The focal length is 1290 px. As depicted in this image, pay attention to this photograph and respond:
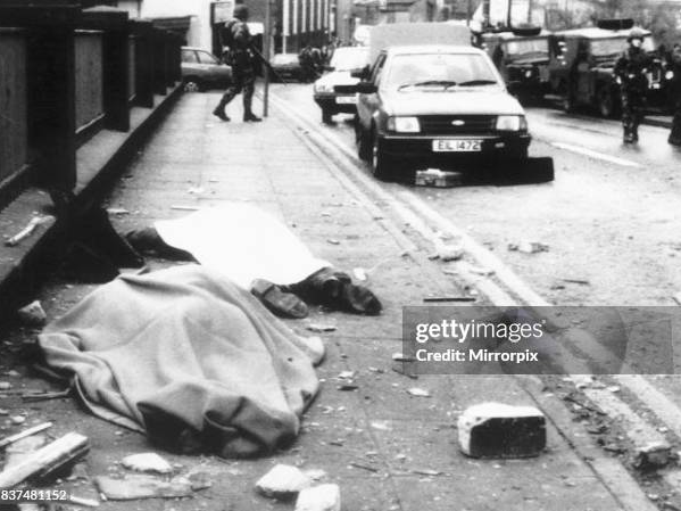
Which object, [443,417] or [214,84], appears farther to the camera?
[214,84]

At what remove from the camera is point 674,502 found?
182 inches

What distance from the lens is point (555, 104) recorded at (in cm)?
3694

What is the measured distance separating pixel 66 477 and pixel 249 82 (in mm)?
19402

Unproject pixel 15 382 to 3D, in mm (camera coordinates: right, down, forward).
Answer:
(-1437, 563, 5722)

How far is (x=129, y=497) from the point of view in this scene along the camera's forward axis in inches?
175

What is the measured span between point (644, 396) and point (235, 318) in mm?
1935

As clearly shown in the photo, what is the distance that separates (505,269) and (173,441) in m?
4.82

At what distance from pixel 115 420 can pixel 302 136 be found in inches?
689

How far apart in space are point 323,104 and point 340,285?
1917cm

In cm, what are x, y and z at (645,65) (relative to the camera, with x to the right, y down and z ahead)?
(499, -311, 2121)

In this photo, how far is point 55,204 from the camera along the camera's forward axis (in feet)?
28.5

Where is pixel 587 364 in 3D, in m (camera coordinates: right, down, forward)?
(1.26, 0.56, 6.60)

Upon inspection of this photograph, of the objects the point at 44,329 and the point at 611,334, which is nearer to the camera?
the point at 44,329

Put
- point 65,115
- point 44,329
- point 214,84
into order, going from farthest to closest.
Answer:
1. point 214,84
2. point 65,115
3. point 44,329

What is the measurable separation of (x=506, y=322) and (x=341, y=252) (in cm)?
275

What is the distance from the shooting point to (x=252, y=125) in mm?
23952

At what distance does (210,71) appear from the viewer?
44311 mm

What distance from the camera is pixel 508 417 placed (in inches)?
199

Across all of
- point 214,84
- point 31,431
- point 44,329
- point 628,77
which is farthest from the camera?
point 214,84

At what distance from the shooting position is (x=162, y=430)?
195 inches

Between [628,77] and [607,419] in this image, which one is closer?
[607,419]

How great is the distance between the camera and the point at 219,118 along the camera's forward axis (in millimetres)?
25296
